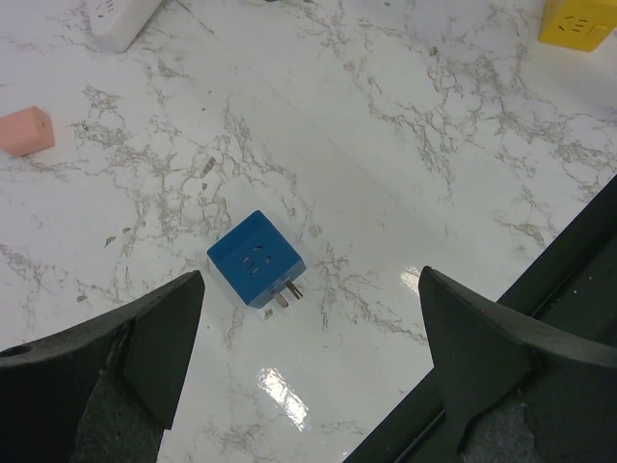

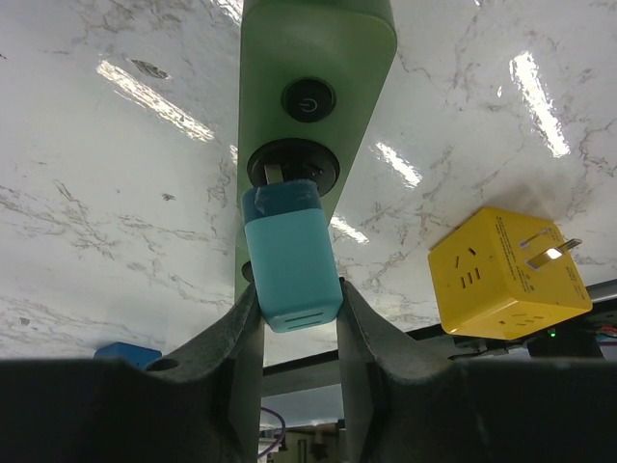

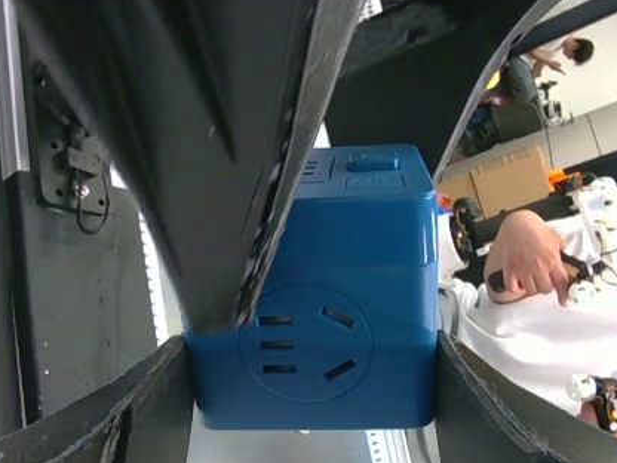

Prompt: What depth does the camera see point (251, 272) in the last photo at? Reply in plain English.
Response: The estimated depth of point (251, 272) in the last photo from the camera is 10.9 cm.

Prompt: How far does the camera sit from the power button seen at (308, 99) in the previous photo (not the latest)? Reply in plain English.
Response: In camera coordinates, the power button seen at (308, 99) in the previous photo (not the latest) has a depth of 12.1 cm.

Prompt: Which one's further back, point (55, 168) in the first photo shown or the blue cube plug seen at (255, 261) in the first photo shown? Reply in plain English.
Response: Of point (55, 168) in the first photo shown and the blue cube plug seen at (255, 261) in the first photo shown, the one with the larger depth is point (55, 168) in the first photo shown.

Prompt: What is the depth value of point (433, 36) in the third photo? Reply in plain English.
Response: The depth of point (433, 36) in the third photo is 17.9 cm.

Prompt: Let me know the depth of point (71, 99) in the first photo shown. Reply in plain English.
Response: The photo places point (71, 99) in the first photo shown at a depth of 43.5 cm.

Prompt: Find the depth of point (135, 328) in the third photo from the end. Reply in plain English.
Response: Point (135, 328) in the third photo from the end sits 9.3 cm from the camera.

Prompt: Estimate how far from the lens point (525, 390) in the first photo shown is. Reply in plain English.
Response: Relative to the camera, point (525, 390) in the first photo shown sits at a depth of 7.5 cm.

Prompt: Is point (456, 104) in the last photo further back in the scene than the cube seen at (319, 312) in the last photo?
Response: yes

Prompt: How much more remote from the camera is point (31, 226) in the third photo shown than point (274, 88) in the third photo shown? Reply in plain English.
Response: The depth gap between point (274, 88) in the third photo shown and the farther point (31, 226) in the third photo shown is 33.8 cm.

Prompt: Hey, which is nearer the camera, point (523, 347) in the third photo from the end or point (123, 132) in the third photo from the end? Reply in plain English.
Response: Of point (523, 347) in the third photo from the end and point (123, 132) in the third photo from the end, the one in front from the camera's view is point (523, 347) in the third photo from the end.

